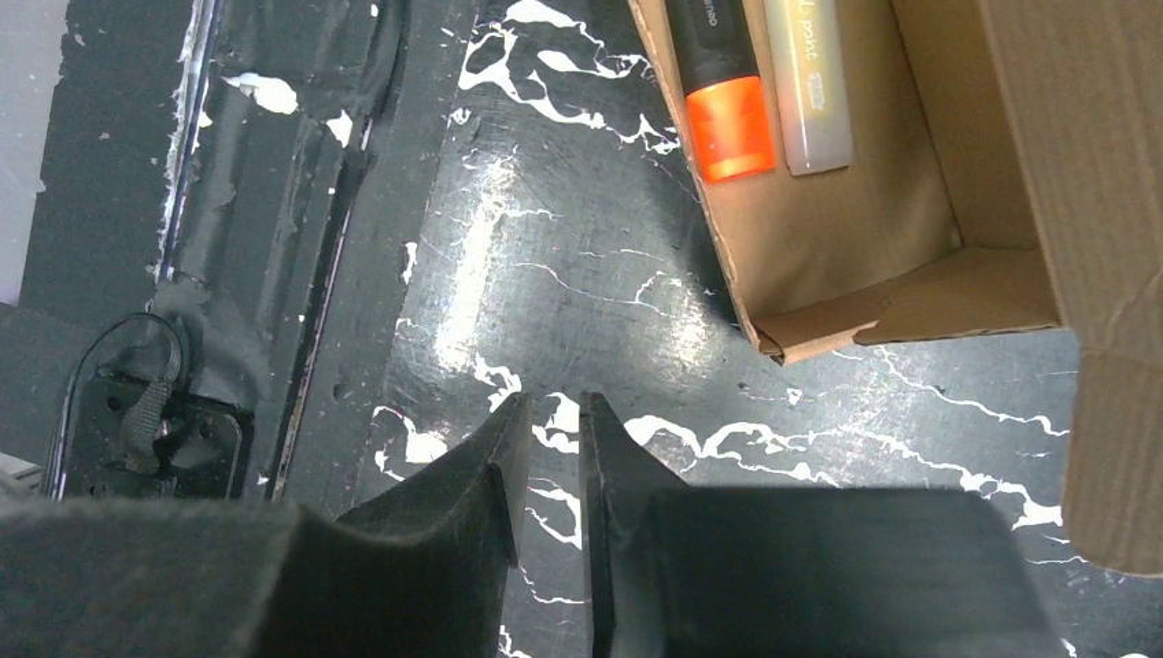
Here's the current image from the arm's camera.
[request] quick one: does the cardboard seen at (x=982, y=229) move right or left to get to the orange cap seen at (x=728, y=115)?
[reply] Left
[request] Should the cardboard seen at (x=982, y=229) go down or up in the frame in order to reach the orange cap seen at (x=728, y=115)?
[reply] Up
[request] Looking at the gripper camera image, is the orange cap seen at (x=728, y=115) narrower than 6.4 cm? True or false?
[reply] True
